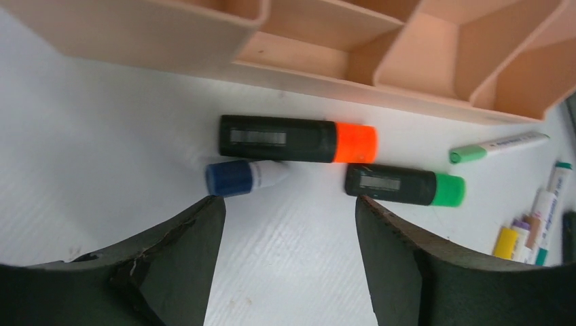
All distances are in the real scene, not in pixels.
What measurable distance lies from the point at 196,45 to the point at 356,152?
11.9cm

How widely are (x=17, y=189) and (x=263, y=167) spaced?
12.4 centimetres

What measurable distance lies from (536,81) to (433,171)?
109 mm

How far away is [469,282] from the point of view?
5.3 cm

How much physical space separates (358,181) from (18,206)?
0.629ft

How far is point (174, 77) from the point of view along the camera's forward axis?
168mm

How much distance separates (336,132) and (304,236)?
0.242 ft

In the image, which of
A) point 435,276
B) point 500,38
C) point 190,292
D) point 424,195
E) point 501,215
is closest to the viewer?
point 435,276

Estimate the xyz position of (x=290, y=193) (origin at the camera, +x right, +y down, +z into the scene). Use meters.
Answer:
(-0.001, 0.018, 0.198)

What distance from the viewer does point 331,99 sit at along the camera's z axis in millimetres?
205

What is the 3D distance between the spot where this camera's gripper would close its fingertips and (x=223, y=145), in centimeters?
5.3

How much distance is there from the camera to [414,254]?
77 millimetres

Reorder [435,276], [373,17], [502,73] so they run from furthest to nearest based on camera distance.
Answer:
[502,73] → [373,17] → [435,276]

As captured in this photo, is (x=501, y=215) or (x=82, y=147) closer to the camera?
(x=82, y=147)

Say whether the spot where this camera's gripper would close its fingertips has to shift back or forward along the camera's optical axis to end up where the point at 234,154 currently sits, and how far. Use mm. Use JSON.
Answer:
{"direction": "forward", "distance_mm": 24}

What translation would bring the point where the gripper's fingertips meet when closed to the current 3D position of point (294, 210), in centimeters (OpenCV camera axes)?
(0.3, 1.2, 5.0)

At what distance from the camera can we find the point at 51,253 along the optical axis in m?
0.15

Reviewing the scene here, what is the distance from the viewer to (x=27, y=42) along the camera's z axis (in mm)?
143

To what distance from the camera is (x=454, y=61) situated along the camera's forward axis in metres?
0.21

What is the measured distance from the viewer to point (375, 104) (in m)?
0.21

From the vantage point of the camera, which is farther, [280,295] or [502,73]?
[502,73]

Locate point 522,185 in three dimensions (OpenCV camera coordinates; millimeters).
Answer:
(227, 19, 287)

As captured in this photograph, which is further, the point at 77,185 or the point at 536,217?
the point at 536,217

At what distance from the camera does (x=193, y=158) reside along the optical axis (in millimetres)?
174

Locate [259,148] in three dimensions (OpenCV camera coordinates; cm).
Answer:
(-1.9, -1.0, 17.4)

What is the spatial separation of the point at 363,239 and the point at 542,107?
0.669ft

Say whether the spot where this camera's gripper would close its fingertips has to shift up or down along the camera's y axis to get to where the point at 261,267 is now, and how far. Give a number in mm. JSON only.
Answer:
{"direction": "down", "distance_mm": 48}
